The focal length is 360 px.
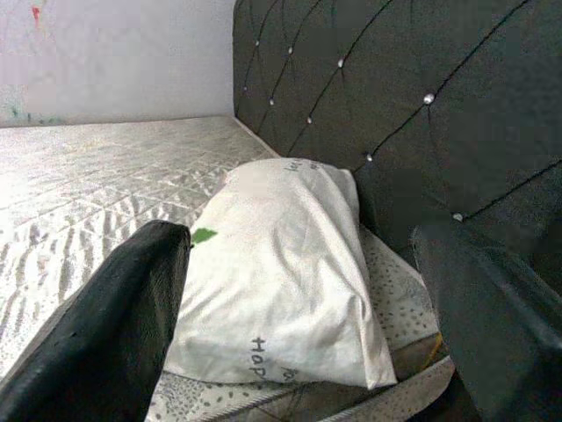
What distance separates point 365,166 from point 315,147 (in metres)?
0.218

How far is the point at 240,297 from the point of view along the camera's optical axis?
1.474ft

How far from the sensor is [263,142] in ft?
4.271

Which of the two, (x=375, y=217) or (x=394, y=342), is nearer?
(x=394, y=342)

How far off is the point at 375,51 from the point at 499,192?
37.9cm

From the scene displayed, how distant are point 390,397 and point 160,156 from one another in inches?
36.50

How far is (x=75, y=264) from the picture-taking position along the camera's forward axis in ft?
2.204

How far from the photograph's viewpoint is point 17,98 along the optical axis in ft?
4.167

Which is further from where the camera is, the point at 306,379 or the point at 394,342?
the point at 394,342

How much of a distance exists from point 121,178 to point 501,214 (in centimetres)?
90.1

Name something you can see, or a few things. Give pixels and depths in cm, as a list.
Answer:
- pillow [281, 264]: 47.8 cm

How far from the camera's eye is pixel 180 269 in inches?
3.72

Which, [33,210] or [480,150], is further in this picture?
[33,210]

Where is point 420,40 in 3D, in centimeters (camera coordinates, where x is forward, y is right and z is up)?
(62.6, 24.4, 29.0)

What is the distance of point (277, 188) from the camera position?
0.649 meters

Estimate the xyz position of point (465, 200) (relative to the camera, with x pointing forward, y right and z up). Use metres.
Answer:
(0.587, 0.304, 0.010)

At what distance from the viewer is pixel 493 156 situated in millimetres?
533

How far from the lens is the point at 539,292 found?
6.5 centimetres
